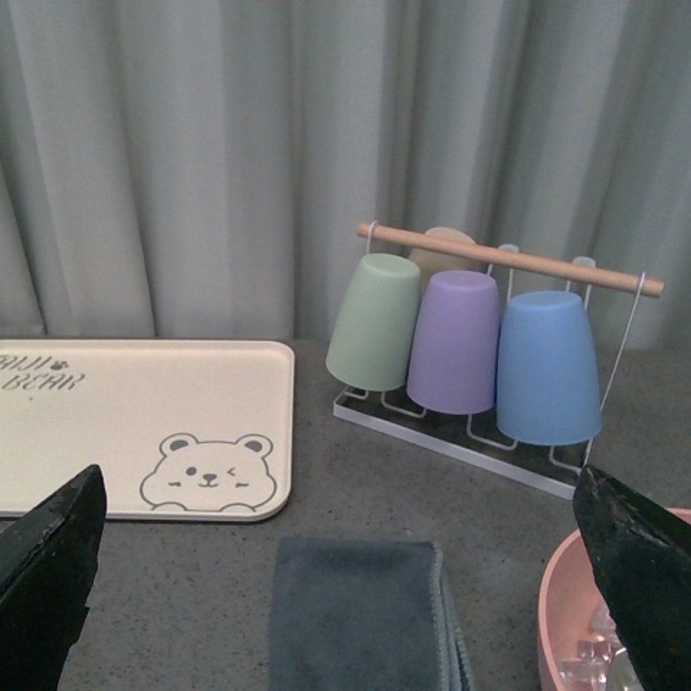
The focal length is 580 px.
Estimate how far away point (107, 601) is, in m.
0.394
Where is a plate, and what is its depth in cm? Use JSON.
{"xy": [184, 421], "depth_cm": 56.8}
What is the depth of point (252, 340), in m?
0.696
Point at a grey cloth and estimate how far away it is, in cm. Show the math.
Location: (363, 619)
Opposite edges: (271, 614), (454, 614)
Size in pixels = 454 − 271 = 183 px
Real size ≈ 11.9 cm
Depth = focal length × real size / size in pixels = 580 × 11.9 / 183 = 37.7 cm
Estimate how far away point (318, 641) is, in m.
0.359
